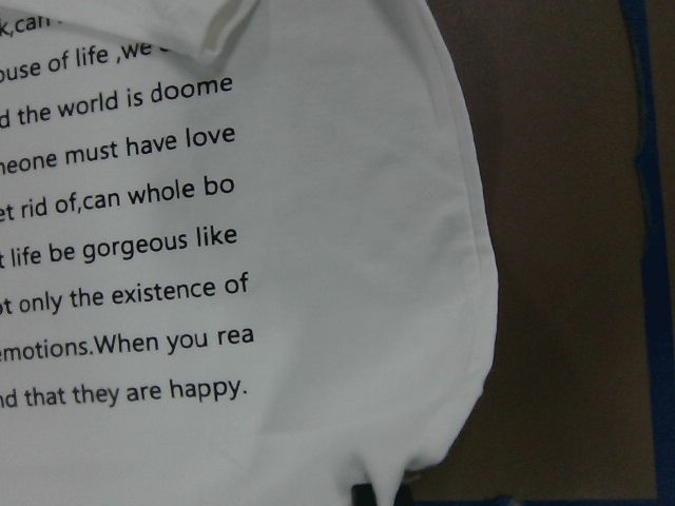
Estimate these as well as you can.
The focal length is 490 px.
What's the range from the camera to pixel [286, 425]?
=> 20.6 centimeters
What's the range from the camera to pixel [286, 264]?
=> 20.6 centimeters
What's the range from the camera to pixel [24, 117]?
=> 22.3 centimeters
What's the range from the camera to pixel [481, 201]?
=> 19.8 centimeters
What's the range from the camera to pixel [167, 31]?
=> 21.2 centimeters
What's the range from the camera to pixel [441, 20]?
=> 20.3 centimeters
